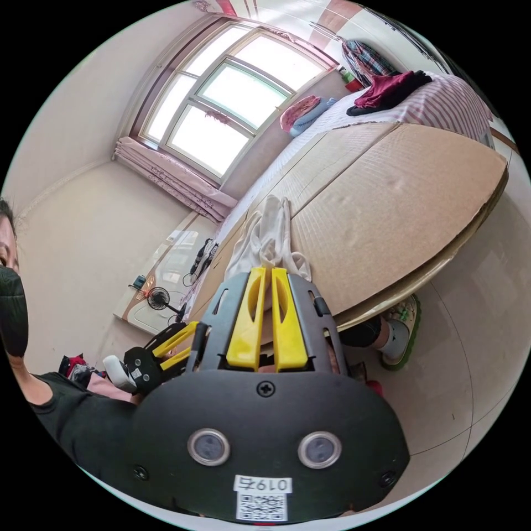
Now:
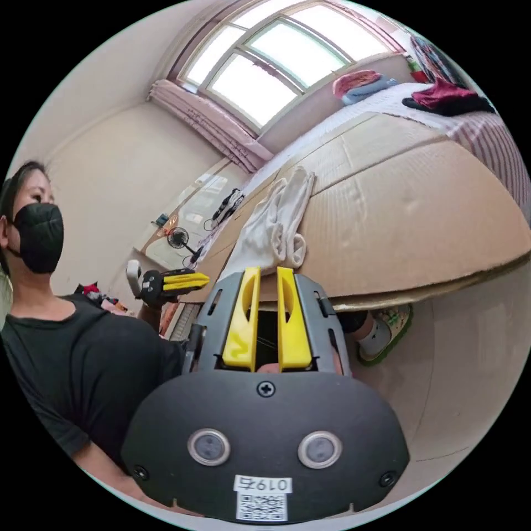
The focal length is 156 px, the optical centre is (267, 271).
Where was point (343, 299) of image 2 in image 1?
[381, 295]
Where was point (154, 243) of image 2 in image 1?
[135, 308]
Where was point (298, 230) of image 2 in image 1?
[292, 249]
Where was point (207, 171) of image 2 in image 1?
[177, 227]
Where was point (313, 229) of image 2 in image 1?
[308, 244]
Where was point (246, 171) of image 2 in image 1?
[214, 221]
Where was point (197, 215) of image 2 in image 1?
[174, 274]
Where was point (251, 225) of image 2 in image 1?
[235, 265]
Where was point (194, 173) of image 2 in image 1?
[165, 231]
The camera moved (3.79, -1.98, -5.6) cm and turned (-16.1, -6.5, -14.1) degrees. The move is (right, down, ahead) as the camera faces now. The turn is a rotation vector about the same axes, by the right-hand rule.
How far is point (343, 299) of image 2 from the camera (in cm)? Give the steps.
Match in image 1: (381, 295)
Lens distortion: too large to triangulate
Estimated depth ≈ 20.4 cm
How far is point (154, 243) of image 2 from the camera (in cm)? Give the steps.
Match in image 1: (135, 308)
Lens distortion: too large to triangulate
Estimated depth ≈ 163.3 cm
